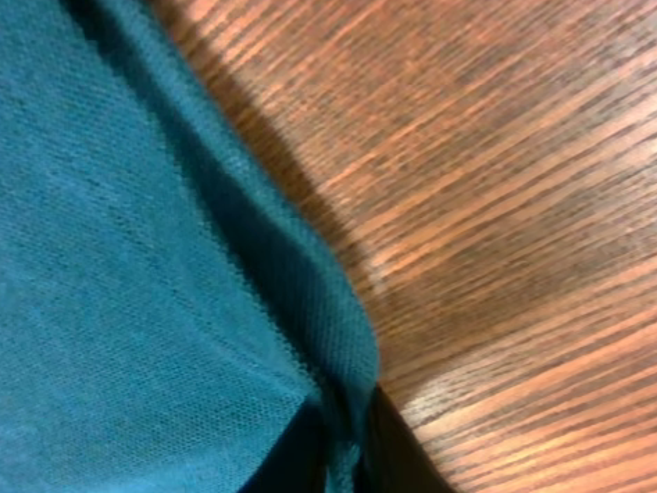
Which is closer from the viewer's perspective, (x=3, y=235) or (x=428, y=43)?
(x=428, y=43)

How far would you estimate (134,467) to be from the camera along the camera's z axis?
0.115m

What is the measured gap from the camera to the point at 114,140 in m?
0.073

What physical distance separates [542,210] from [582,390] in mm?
41

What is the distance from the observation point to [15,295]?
0.092m

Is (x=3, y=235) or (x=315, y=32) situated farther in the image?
(x=3, y=235)

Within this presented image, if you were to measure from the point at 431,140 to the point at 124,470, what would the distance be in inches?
4.35

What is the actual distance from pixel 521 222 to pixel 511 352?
27mm

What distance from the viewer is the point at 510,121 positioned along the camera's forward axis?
64 mm

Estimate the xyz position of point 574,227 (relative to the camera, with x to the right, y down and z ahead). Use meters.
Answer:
(0.040, -0.003, 0.071)

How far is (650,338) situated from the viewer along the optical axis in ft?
0.257

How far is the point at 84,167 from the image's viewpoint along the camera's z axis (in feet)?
0.248

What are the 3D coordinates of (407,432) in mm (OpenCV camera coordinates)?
(13, 29, 71)

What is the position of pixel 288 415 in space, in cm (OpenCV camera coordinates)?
(-0.8, 3.5, 9.4)

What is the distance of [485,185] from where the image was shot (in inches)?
2.74

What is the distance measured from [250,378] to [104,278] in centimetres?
3.4

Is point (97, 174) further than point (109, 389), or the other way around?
point (109, 389)

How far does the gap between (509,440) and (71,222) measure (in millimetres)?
97

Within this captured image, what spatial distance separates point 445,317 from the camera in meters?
0.083

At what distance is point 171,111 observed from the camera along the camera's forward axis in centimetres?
7.0

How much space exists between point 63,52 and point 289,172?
0.037m
